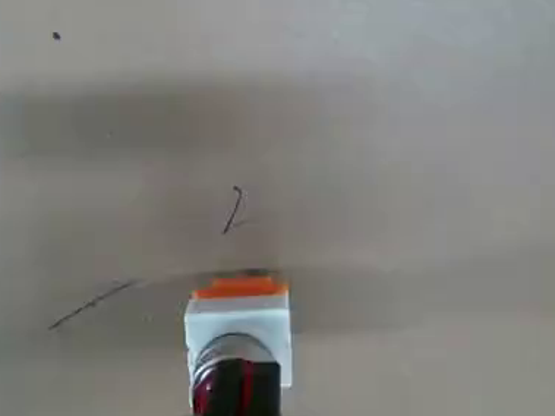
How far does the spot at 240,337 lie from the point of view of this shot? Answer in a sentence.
Seen from the camera, the spot at 240,337 lies at a depth of 19.3 centimeters.
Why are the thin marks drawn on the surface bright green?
The marks on the surface are actually dark, not bright green.
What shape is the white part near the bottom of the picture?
Boxy, roughly square
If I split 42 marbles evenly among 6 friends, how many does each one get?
Each friend gets 7 marbles.
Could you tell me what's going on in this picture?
A boxy white piece with an orange end and a silvery ring sits with a black and red part above a plain beige-grey surface that has a few dark pen-like marks and soft shadows.
